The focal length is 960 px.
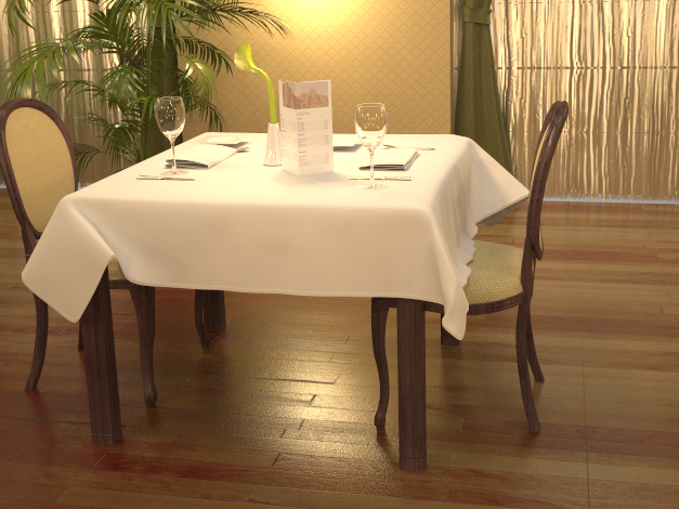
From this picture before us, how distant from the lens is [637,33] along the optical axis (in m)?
5.30

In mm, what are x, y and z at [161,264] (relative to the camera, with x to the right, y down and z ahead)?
(-480, 27, 2616)

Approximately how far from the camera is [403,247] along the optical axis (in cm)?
246

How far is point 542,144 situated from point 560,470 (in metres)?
0.93

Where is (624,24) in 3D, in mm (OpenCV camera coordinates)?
(1600, -1291, 5295)

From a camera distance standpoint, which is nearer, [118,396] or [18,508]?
[18,508]

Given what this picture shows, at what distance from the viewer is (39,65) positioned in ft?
14.8

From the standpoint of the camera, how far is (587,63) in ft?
17.7

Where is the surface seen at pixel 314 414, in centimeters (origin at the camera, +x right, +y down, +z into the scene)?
(-8, 49, 302)

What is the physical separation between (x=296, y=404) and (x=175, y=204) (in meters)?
0.86

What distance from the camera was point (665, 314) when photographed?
12.3ft

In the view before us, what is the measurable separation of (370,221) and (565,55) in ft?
11.1

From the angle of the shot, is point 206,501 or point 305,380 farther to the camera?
point 305,380

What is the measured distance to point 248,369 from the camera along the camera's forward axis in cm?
337

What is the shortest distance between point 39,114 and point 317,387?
1.33 metres

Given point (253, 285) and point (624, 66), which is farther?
point (624, 66)

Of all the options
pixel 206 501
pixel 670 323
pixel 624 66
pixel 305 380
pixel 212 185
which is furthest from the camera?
pixel 624 66

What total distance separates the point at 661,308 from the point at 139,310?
2.07 meters

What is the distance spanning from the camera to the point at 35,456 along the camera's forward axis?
2.82 m

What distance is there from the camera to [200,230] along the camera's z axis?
2.55 metres

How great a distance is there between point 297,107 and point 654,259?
2364mm

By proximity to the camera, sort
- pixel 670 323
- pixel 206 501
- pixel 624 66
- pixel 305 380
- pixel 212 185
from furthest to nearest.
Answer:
pixel 624 66 → pixel 670 323 → pixel 305 380 → pixel 212 185 → pixel 206 501

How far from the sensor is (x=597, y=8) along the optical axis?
17.4 ft
